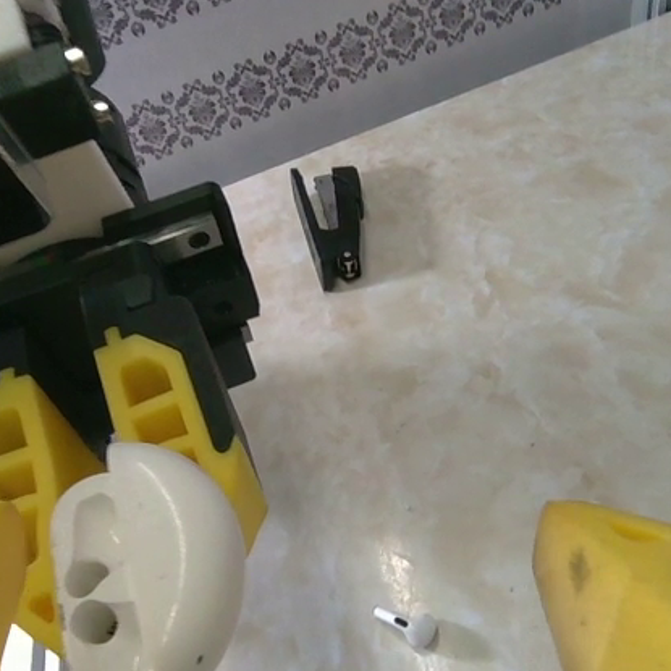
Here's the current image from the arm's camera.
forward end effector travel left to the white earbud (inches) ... 6
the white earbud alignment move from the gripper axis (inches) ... 3 right, then 9 down
